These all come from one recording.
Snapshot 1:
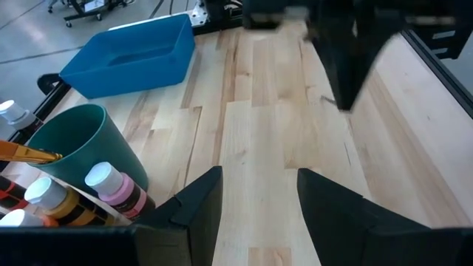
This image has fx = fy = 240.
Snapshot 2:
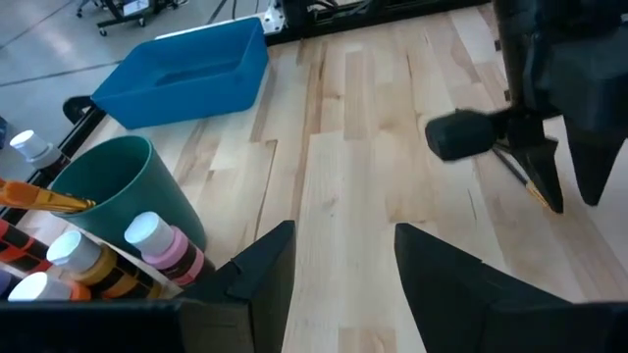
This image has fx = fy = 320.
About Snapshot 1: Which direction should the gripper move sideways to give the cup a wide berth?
right
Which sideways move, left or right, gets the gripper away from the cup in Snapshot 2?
right
